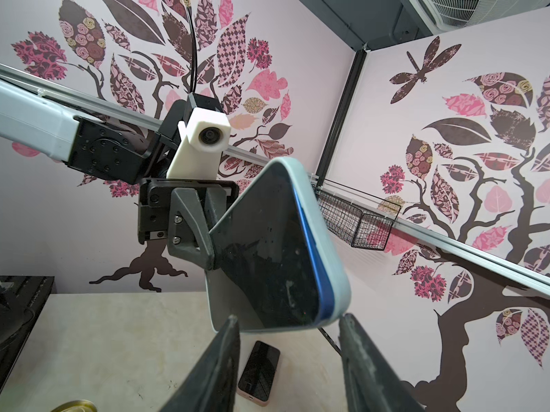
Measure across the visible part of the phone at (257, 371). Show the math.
Real span ≈ 7.1 cm
Edges: (245, 366), (273, 378)
Span in the image = sqrt((273 - 245)^2 + (378 - 366)^2) = 30 px
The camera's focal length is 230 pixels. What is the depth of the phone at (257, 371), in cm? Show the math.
Distance = focal length * real span / span in the image = 230 * 7.1 / 30 = 54.4 cm
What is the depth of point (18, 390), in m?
0.360
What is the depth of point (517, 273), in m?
0.448
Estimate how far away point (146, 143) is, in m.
0.305
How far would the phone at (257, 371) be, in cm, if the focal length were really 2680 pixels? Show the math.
Distance = focal length * real span / span in the image = 2680 * 7.1 / 30 = 634.3 cm
